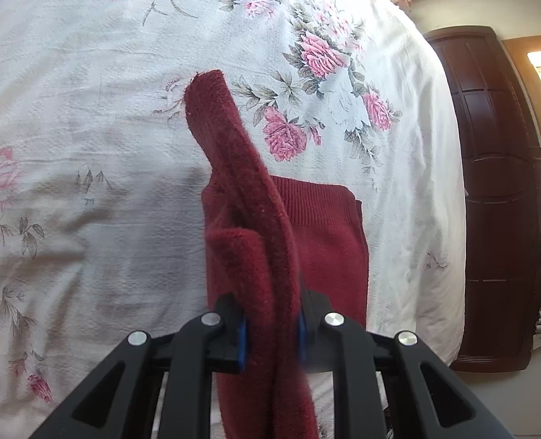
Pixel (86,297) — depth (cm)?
It's roughly 20.0 cm from the lens.
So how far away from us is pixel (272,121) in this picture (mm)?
The depth is 362 mm.
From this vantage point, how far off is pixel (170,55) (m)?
The depth is 0.273 m.
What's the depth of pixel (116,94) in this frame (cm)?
About 23.3 cm.
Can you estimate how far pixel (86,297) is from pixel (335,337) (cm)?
approx 26.3 cm
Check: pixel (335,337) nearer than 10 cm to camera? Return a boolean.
true
